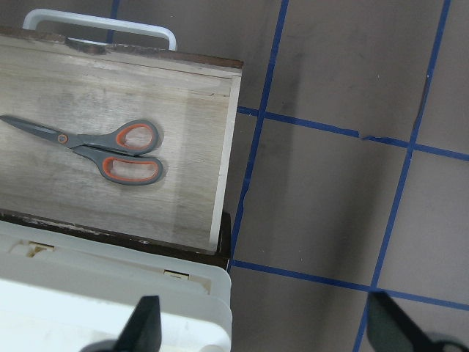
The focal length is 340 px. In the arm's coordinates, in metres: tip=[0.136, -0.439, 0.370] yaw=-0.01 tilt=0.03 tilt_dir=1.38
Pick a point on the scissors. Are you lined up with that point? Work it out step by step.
Scissors: pixel (114, 152)
Spot straight below the gripper: (243, 198)
Error right in the image ~ -0.158 m
Error up in the image ~ 0.074 m
Image right, in the arm's axes = (cos(yaw), sin(yaw)) = (cos(-0.01), sin(-0.01)) = (1.000, -0.010)
Image up, in the arm's axes = (-sin(yaw), cos(yaw)) = (0.010, 1.000)
Move = error right * image right + error up * image up = -0.158 * (1.000, -0.010) + 0.074 * (0.010, 1.000) = (-0.157, 0.076) m
Target = tip + move = (0.136, -0.439) + (-0.157, 0.076) = (-0.021, -0.363) m
Length of the move = sqrt((-0.157)**2 + 0.076**2) = 0.174 m
Lined up (within 0.02 m)? 0.174 >= 0.02, so no
